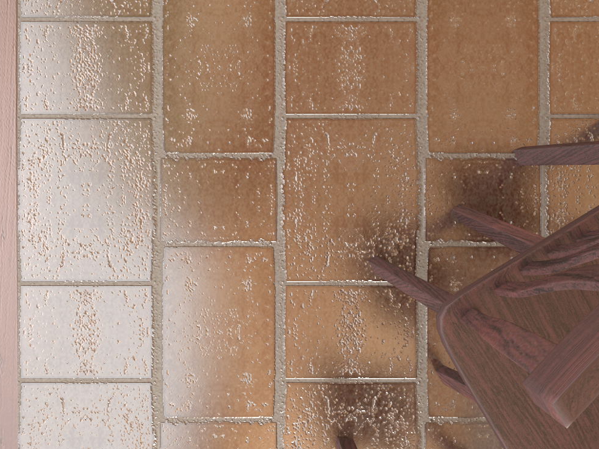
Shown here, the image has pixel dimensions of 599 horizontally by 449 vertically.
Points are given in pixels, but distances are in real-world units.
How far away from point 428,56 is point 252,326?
1001mm

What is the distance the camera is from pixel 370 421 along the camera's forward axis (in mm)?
1666

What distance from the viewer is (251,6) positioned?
5.46 ft

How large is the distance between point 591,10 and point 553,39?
15cm

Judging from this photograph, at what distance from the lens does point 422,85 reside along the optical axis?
166 cm

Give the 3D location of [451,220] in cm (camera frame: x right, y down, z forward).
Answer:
(47, -1, 166)

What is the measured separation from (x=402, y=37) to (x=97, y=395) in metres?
1.46

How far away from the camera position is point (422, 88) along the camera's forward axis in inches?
65.5

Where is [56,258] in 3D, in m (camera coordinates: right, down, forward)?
(-0.75, 0.11, 1.67)

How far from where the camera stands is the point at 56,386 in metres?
1.67

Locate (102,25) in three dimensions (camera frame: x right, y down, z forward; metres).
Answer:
(-0.61, -0.62, 1.67)

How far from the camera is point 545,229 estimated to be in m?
1.66

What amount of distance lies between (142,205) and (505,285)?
3.90 feet

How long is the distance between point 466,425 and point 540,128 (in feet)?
3.11

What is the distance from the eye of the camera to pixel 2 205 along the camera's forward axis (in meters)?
1.67

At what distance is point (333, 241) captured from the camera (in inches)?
65.5

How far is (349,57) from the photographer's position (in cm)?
166

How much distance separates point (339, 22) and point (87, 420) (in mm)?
1461
